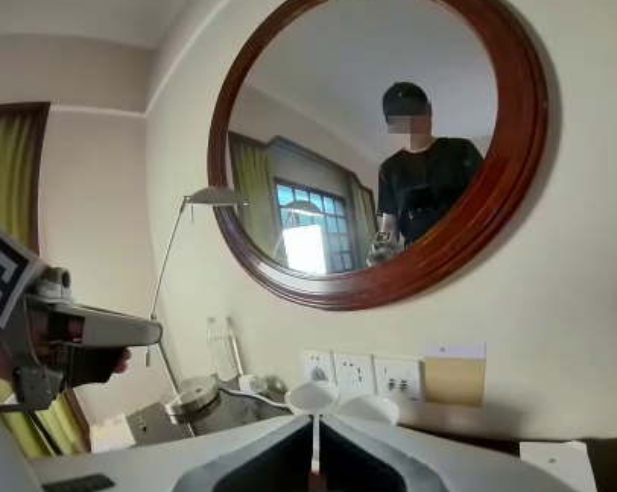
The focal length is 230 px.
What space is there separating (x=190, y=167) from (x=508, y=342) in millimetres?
1038

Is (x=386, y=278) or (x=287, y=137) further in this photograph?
(x=287, y=137)

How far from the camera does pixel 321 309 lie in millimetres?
442

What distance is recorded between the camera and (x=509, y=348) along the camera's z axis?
0.245 metres

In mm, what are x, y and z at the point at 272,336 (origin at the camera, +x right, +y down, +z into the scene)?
(-98, 238, 571)

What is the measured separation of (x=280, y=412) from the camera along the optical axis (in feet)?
1.473

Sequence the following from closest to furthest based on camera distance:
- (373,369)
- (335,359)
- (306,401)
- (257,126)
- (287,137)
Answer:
1. (306,401)
2. (373,369)
3. (335,359)
4. (287,137)
5. (257,126)

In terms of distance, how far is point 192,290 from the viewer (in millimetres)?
872

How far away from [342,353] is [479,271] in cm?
30.1

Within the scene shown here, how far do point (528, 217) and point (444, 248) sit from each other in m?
0.130

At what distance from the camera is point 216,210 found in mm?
665

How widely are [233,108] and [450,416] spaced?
930 mm

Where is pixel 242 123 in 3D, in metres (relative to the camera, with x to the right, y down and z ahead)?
(-0.185, -0.351, 0.628)

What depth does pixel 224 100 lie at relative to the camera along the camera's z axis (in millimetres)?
647

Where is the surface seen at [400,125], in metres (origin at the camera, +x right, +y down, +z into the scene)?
(0.147, -0.206, 0.356)

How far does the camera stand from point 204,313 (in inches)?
32.09

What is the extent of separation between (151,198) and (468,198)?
139.1 cm

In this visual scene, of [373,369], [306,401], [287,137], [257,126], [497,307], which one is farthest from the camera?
[257,126]

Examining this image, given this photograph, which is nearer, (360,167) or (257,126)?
(360,167)

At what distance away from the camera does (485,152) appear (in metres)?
0.274

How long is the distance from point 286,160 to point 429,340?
474 mm

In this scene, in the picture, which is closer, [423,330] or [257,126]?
[423,330]

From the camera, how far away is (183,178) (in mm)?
875
